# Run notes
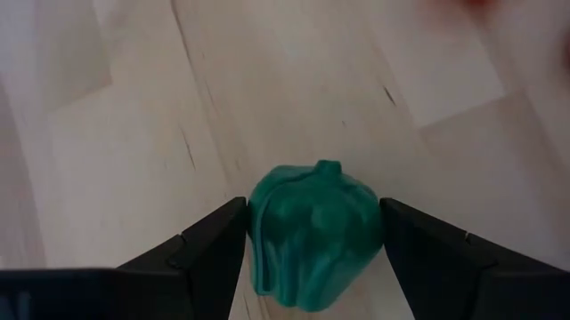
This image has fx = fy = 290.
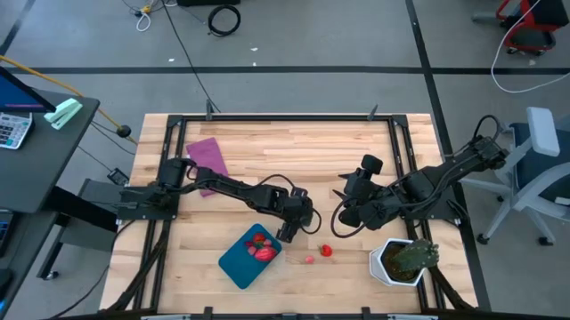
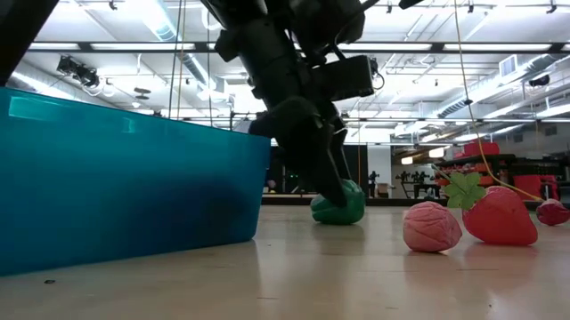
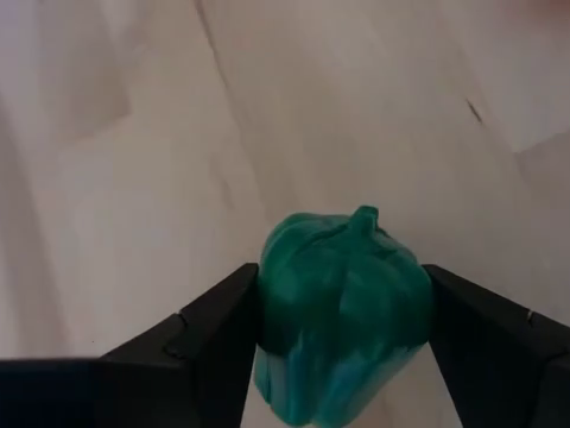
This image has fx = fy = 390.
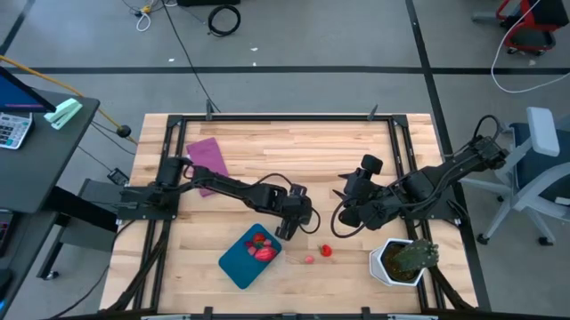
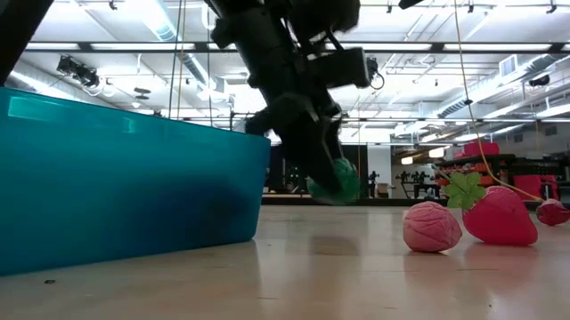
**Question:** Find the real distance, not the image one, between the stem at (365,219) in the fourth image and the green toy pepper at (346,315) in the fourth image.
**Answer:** 0.026 m

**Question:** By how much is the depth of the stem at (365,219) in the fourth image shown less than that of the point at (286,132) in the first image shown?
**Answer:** 0.044 m

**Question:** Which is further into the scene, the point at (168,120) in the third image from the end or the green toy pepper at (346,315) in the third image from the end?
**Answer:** the point at (168,120) in the third image from the end

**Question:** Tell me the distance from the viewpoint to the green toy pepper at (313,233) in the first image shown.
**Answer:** 0.096 m

